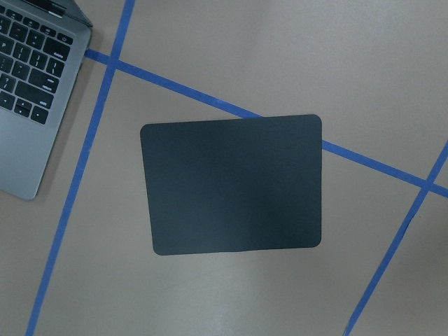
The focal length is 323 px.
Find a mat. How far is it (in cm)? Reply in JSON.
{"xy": [232, 183], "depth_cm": 38.7}
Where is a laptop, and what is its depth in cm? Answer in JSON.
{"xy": [28, 92], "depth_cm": 35.6}
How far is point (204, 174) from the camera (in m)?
0.385
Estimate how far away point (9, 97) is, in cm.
35.7
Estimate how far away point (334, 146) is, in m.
0.377
